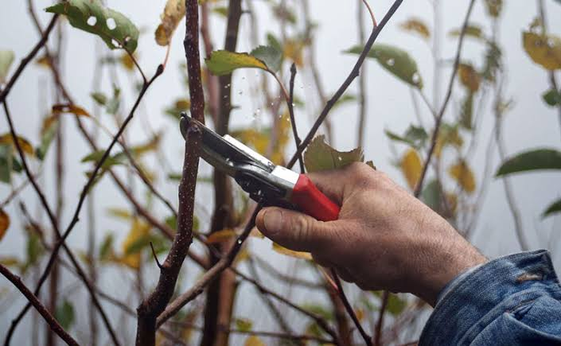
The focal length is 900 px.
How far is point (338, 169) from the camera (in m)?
0.715
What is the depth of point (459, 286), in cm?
68.2
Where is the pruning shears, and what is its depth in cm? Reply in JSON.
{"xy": [261, 175], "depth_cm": 66.6}
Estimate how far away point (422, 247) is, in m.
0.684
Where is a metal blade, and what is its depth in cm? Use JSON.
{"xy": [224, 149], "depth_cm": 65.9}
